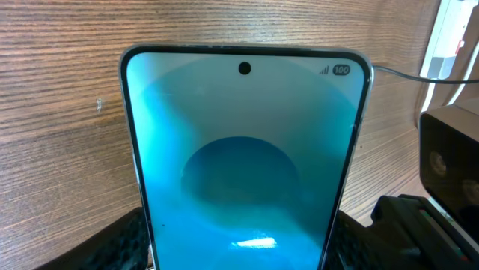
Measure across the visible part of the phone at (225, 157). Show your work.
True span ≈ 7.0 cm
Endpoints: (133, 157), (350, 157)
Span in pixels = 350 − 133 = 217 px
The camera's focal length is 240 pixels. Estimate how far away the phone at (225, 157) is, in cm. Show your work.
Depth = focal length × true span ÷ span in pixels = 240 × 7.0 ÷ 217 = 7.7 cm
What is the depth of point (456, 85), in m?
0.458
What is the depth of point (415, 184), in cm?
52.7
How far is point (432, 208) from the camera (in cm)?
13.0
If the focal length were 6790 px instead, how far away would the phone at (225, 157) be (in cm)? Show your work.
Depth = focal length × true span ÷ span in pixels = 6790 × 7.0 ÷ 217 = 219.0 cm
